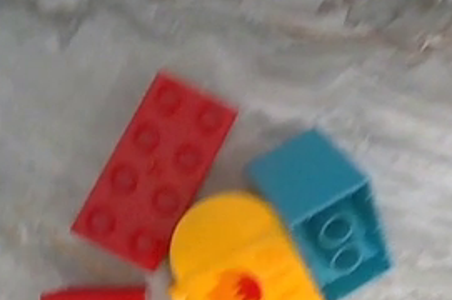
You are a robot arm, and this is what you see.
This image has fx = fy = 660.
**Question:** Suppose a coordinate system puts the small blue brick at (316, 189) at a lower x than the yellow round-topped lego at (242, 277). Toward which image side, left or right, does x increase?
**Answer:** Left

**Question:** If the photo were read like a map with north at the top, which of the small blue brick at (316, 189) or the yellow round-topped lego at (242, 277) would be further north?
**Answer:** The small blue brick

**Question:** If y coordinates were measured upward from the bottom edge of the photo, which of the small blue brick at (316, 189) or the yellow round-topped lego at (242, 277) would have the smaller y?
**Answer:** The yellow round-topped lego

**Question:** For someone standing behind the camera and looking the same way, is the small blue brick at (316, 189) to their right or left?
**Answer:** Right

